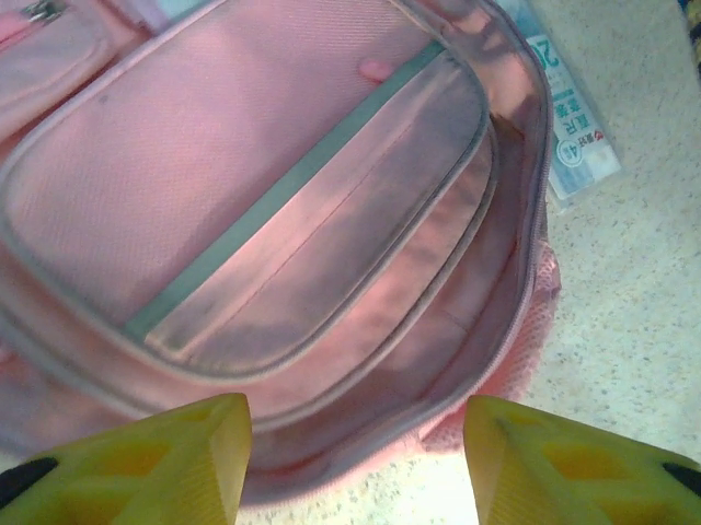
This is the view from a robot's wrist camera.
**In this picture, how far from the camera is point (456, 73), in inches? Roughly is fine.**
about 9 inches

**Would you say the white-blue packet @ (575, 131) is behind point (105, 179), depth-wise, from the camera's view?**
yes

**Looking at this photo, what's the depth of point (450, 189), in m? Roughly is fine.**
about 0.22 meters

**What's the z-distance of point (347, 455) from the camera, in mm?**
about 181 millimeters

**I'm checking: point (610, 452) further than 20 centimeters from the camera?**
no

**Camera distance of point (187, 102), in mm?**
about 187 millimeters

